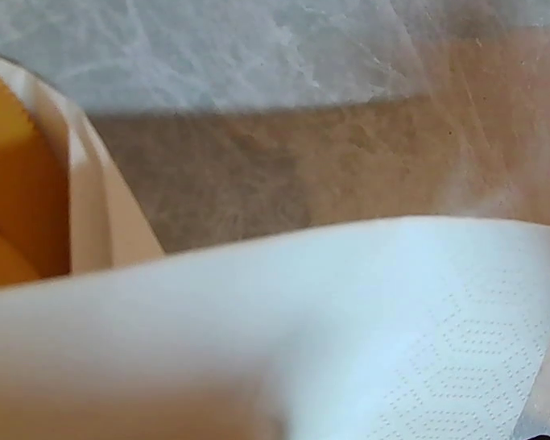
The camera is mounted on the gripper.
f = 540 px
Which of the two, the spot at pixel 273,388 or the spot at pixel 51,431, is further from the camera? the spot at pixel 273,388
From the camera, how far is the spot at pixel 107,338? Answer in mm. about 67 millimeters
In this picture, how far from the camera is the spot at pixel 222,379? Answer in mm. about 84 millimeters
Along the viewing direction, how far away is the spot at pixel 135,0? Answer in mm. about 72 millimeters
So how far away from us is the spot at pixel 20,266 in this picture? Answer in mm. about 64 millimeters
Check: the spot at pixel 161,403 nearer than 100 millimeters to camera? Return a boolean. true
